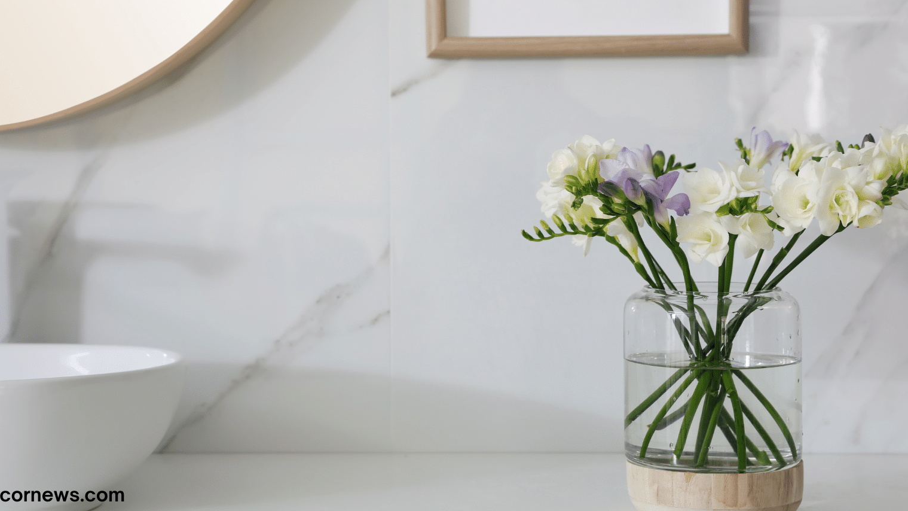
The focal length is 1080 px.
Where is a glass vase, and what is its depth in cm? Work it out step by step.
Location: (712, 379)
Endpoints: (678, 285), (739, 471)
Size in the image = √((739 − 678)² + (471 − 285)²) = 196 px
Physical size ≈ 14.8 cm
Depth = focal length × physical size ÷ size in the image = 1080 × 14.8 ÷ 196 = 81.6 cm
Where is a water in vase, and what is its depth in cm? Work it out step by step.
Location: (709, 422)
Endpoints: (627, 412), (799, 414)
Size in the image = √((799 − 627)² + (414 − 412)²) = 172 px
Physical size ≈ 13.0 cm
Depth = focal length × physical size ÷ size in the image = 1080 × 13.0 ÷ 172 = 81.6 cm
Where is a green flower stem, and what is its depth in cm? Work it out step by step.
Location: (687, 279)
Endpoints: (668, 219), (703, 355)
Size in the image = √((703 − 668)² + (355 − 219)²) = 140 px
Physical size ≈ 10.5 cm
Depth = focal length × physical size ÷ size in the image = 1080 × 10.5 ÷ 140 = 81.0 cm
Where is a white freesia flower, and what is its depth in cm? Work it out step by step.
Location: (580, 159)
Endpoints: (549, 173), (615, 143)
Size in the image = √((615 − 549)² + (173 − 143)²) = 72 px
Physical size ≈ 5.4 cm
Depth = focal length × physical size ÷ size in the image = 1080 × 5.4 ÷ 72 = 81.0 cm
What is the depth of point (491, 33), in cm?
99.5
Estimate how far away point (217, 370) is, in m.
1.011
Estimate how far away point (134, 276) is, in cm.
101.5
